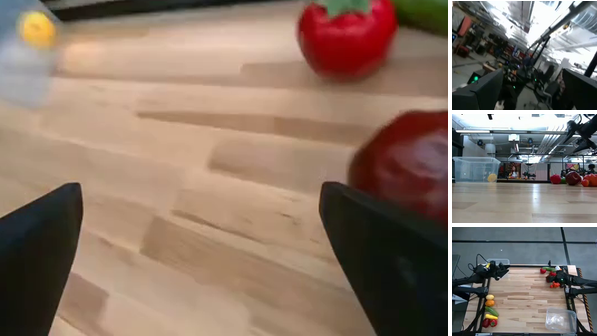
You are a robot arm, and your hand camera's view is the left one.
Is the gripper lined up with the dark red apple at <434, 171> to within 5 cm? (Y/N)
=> N
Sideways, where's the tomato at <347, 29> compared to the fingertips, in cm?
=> 10.9 cm right
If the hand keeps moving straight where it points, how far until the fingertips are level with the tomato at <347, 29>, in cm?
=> 16.4 cm
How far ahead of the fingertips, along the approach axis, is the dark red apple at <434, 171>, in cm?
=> 6.8 cm
